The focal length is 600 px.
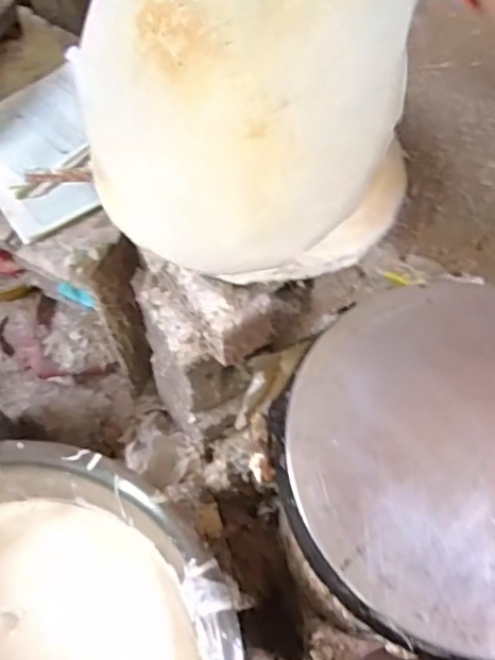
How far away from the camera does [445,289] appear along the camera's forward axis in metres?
0.701

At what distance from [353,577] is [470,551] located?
11.4 centimetres

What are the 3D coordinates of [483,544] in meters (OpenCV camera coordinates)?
(0.225, 0.203, 0.564)

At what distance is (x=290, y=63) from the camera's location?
0.496 metres

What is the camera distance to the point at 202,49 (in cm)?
55.3

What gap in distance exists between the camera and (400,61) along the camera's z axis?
41.1 cm

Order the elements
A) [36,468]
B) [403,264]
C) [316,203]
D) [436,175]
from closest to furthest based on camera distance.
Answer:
1. [316,203]
2. [36,468]
3. [436,175]
4. [403,264]

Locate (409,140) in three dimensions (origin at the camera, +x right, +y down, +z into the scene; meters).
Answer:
(0.278, -0.323, 1.018)

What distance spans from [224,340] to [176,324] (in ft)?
0.382

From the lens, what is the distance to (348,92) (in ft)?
1.479

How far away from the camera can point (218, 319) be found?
0.794 meters

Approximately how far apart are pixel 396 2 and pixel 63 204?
0.623 m

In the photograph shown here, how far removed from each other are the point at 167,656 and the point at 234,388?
0.418 meters

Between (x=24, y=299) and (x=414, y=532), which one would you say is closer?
(x=414, y=532)

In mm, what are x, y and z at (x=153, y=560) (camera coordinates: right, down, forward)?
(-126, 313, 828)

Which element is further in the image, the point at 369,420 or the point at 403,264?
the point at 403,264

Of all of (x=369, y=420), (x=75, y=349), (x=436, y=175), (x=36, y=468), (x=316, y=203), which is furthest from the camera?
(x=75, y=349)

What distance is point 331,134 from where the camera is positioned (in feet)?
1.523

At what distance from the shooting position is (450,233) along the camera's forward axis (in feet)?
3.803

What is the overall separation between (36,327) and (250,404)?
0.621 metres

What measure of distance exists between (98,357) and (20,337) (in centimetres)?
19.5

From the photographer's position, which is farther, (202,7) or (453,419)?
(453,419)

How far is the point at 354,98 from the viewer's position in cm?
44.7
